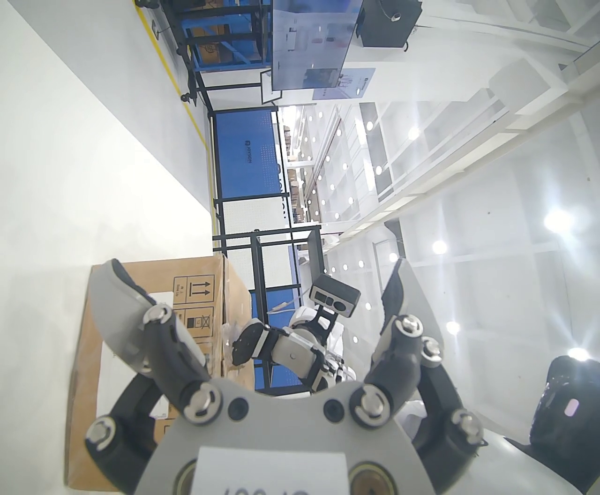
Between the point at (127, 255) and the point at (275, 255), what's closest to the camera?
the point at (127, 255)
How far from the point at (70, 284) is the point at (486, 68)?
roughly 4.99 meters
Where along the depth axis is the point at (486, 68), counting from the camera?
roughly 2.96 meters
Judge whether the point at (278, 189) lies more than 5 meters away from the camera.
no
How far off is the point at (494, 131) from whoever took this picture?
roughly 3.51 meters
